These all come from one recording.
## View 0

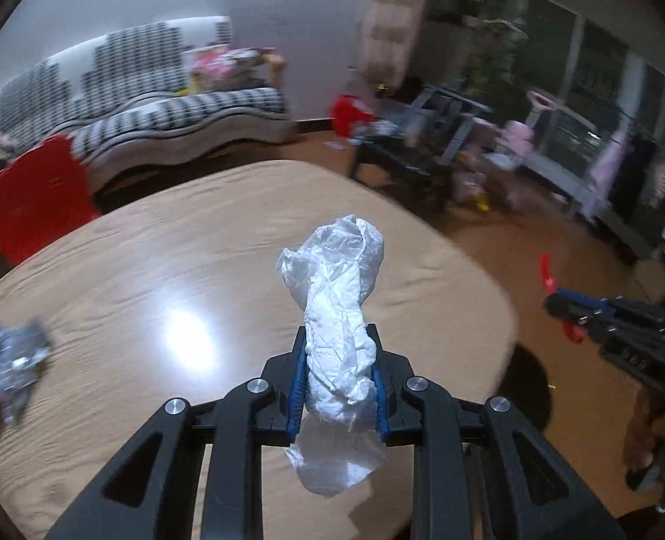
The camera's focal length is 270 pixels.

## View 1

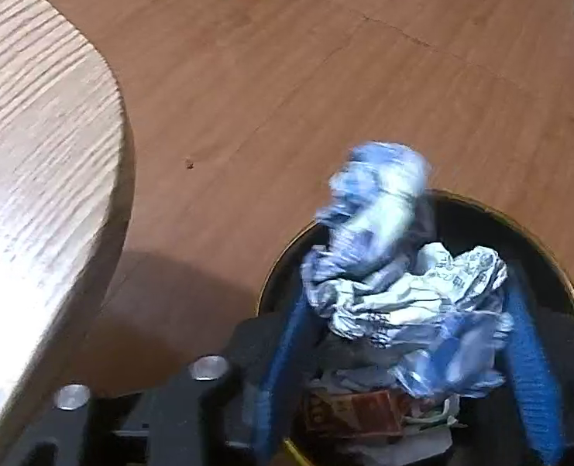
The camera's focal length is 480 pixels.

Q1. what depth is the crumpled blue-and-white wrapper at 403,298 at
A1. around 3.9 inches

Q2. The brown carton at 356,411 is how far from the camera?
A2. around 17.3 inches

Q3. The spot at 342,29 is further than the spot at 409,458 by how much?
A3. around 16.5 inches

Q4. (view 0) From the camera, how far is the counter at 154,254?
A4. around 11.3 inches

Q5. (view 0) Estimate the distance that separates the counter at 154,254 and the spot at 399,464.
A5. around 13.4 inches

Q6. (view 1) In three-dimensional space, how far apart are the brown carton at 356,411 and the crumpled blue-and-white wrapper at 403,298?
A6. around 14.8 inches

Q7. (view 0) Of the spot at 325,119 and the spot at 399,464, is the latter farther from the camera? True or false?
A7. false

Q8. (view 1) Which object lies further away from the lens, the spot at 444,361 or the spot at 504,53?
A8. the spot at 504,53

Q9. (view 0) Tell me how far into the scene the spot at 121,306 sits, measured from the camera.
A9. around 8.9 inches

